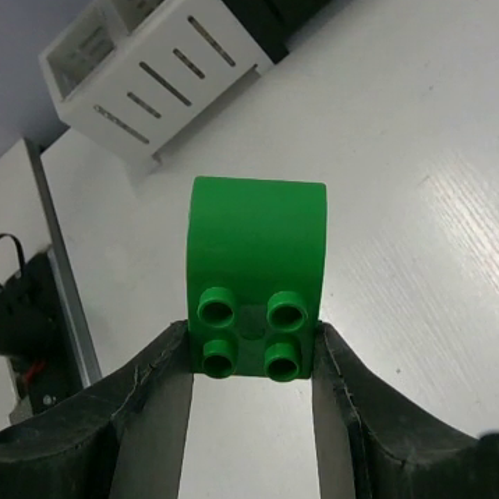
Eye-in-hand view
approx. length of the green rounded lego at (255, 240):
5.1 centimetres.
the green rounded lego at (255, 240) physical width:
3.2 centimetres.
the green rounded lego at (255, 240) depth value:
12.7 centimetres.
